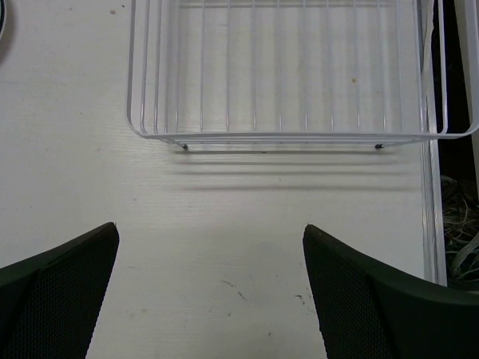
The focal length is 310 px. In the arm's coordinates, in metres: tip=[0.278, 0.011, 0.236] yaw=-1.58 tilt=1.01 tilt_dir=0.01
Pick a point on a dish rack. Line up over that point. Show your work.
Dish rack: pixel (227, 72)
Where the gripper would land: (225, 233)
Gap right in the image: about 0.002 m
Gap up in the image: about 0.199 m
Image right, in the arm's axes = (cos(yaw), sin(yaw)) = (cos(-1.58), sin(-1.58)) = (-0.009, -1.000)
Image up, in the arm's axes = (-sin(yaw), cos(yaw)) = (1.000, -0.009)
Move = gap right * image right + gap up * image up = 0.002 * (-0.009, -1.000) + 0.199 * (1.000, -0.009) = (0.199, -0.004) m
Goal = tip + move = (0.278, 0.011) + (0.199, -0.004) = (0.477, 0.007) m
Distance to move = sqrt(0.199^2 + (-0.004)^2) = 0.199 m
Lined up before moving (within 0.02 m)? 0.199 >= 0.02, so no
